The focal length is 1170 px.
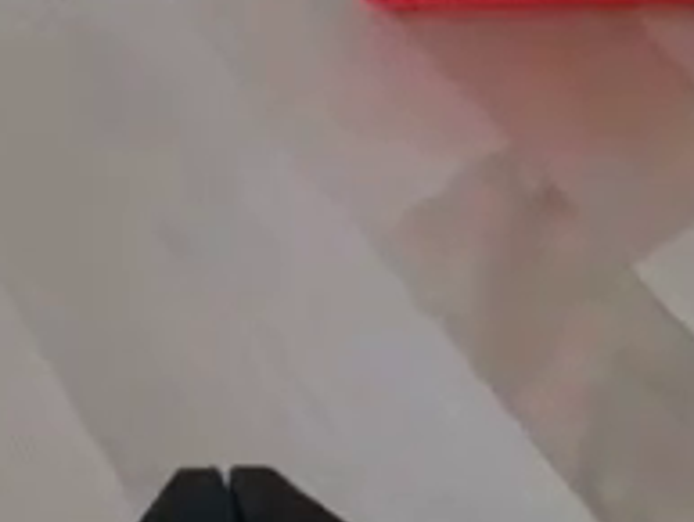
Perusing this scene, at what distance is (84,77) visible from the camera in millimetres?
357

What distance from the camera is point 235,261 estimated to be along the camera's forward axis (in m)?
0.324

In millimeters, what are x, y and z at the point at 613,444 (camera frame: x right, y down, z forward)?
(61, 44, 291)

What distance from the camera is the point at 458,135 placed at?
329 mm

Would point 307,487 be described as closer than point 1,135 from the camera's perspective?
Yes

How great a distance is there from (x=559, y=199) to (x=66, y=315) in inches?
5.36

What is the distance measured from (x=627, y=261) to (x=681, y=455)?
0.050 metres

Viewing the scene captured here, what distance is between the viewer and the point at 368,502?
0.957 feet

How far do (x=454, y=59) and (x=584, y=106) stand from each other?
0.038 metres

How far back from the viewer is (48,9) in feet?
1.213

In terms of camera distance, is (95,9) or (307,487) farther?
(95,9)

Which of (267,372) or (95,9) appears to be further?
(95,9)

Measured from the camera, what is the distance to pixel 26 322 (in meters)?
0.326

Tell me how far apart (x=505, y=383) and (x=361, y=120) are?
0.086 meters

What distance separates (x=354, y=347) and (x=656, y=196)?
0.084 meters

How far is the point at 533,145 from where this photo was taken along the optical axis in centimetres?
32.4

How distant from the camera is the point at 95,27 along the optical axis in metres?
0.365

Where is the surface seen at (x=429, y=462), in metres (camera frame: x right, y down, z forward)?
(0.019, 0.050, 0.293)

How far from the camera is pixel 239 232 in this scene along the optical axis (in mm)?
328

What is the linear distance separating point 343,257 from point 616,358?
0.238 ft

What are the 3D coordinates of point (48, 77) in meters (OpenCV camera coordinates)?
(-0.094, -0.058, 0.359)
